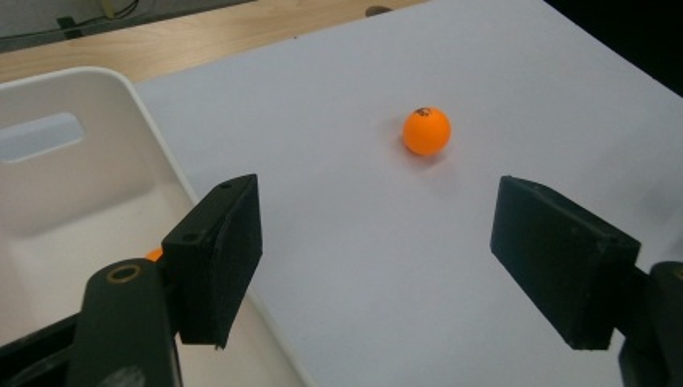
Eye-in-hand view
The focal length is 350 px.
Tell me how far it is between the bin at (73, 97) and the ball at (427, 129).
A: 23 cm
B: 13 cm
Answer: A
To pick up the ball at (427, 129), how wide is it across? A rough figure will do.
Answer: 4 cm
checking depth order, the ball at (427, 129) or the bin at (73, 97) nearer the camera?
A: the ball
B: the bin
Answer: B
